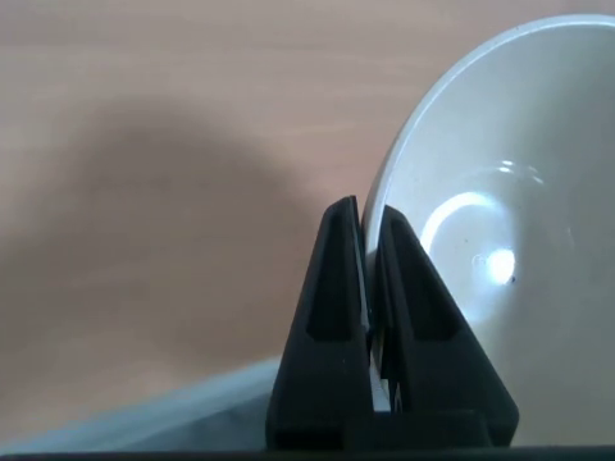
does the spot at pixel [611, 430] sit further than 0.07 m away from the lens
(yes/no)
Yes.
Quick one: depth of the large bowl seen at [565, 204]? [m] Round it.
It's about 0.16 m away.
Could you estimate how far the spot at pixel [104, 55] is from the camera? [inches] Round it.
It's roughly 11 in from the lens.
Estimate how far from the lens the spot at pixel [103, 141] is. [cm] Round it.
24 cm, roughly.
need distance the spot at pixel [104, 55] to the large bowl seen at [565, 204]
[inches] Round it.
Looks like 11 in.
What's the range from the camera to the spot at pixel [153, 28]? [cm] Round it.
Close to 30 cm.
